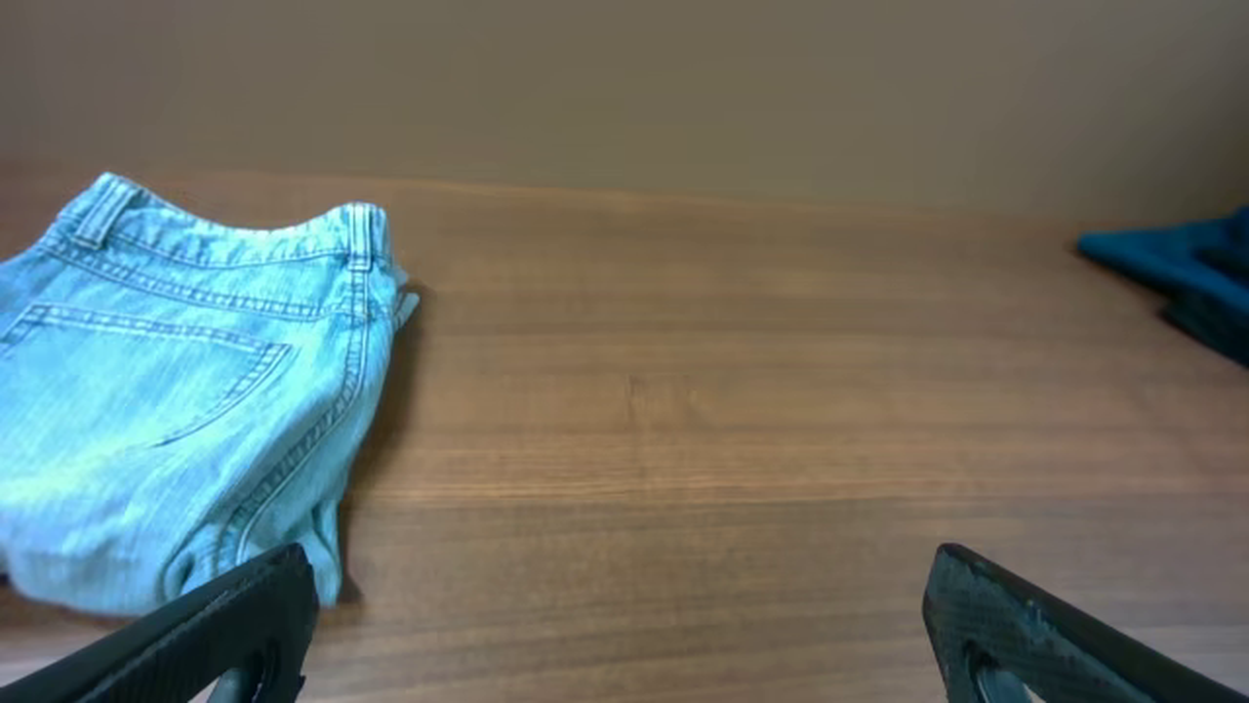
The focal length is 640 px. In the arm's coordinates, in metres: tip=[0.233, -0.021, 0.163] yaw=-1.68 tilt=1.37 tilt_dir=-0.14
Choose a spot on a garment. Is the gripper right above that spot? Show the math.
Garment: at (198, 332)
Going straight down, the gripper lands: below the picture
Error right in the picture ≈ -0.213 m
Error up in the picture ≈ 0.216 m
Picture right, in the arm's axes = (cos(yaw), sin(yaw)) = (cos(-1.68), sin(-1.68)) = (-0.109, -0.994)
Picture up, in the arm's axes = (-sin(yaw), cos(yaw)) = (0.994, -0.109)
Move = error right × picture right + error up × picture up = -0.213 × (-0.109, -0.994) + 0.216 × (0.994, -0.109) = (0.238, 0.188) m
New position = tip + move = (0.233, -0.021) + (0.238, 0.188) = (0.471, 0.167) m
Distance to move = √(0.238² + 0.188²) = 0.303 m
Lined up (within 0.02 m)? 0.303 ≥ 0.02, so no
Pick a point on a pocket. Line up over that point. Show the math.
Pocket: at (120, 381)
Going straight down, the gripper lands: below the picture
Error right in the picture ≈ -0.227 m
Error up in the picture ≈ 0.174 m
Picture right, in the arm's axes = (cos(yaw), sin(yaw)) = (cos(-1.68), sin(-1.68)) = (-0.109, -0.994)
Picture up, in the arm's axes = (-sin(yaw), cos(yaw)) = (0.994, -0.109)
Move = error right × picture right + error up × picture up = -0.227 × (-0.109, -0.994) + 0.174 × (0.994, -0.109) = (0.198, 0.207) m
New position = tip + move = (0.233, -0.021) + (0.198, 0.207) = (0.431, 0.186) m
Distance to move = √(0.198² + 0.207²) = 0.286 m
Lined up before the move (within 0.02 m)? 0.286 ≥ 0.02, so no
